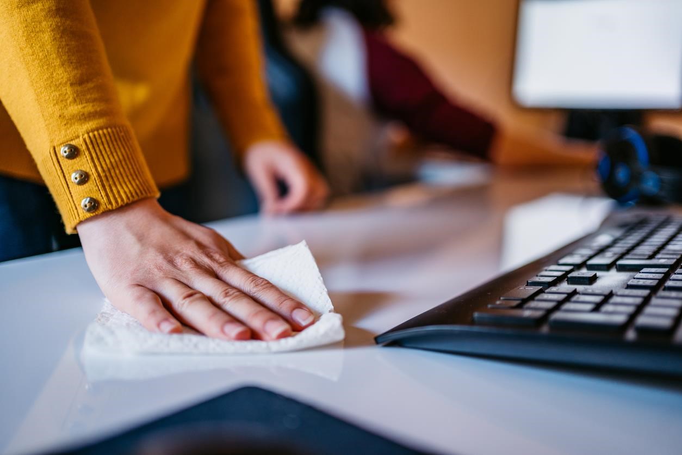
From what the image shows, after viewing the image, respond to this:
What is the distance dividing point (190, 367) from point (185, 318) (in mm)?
40

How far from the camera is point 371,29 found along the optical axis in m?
1.50

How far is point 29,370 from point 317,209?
0.63 m

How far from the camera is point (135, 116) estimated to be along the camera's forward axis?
2.18ft

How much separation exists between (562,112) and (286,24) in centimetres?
114

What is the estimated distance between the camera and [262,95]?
88 centimetres

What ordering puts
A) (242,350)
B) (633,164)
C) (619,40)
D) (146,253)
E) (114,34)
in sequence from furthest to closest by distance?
1. (619,40)
2. (633,164)
3. (114,34)
4. (146,253)
5. (242,350)

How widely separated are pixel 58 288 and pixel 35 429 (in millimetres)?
248

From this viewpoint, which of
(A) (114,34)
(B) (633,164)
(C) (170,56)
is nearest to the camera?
(A) (114,34)

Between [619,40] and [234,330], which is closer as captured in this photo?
[234,330]

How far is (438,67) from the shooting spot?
2.39 metres

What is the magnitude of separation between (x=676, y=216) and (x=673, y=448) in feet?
1.59

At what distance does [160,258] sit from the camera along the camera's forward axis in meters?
0.37

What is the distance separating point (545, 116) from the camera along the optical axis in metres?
2.14

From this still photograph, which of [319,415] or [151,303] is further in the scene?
[151,303]

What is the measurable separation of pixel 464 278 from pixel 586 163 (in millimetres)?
993

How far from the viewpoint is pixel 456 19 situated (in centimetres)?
230

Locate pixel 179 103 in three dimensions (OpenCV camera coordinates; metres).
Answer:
(-0.22, -0.17, 0.79)

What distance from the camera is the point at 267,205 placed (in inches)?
34.5

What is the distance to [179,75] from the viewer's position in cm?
75

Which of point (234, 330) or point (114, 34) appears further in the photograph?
point (114, 34)

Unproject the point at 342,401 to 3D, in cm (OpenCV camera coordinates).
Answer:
(0, 8, 27)

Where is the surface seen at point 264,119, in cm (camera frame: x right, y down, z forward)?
(-11, -16, 85)
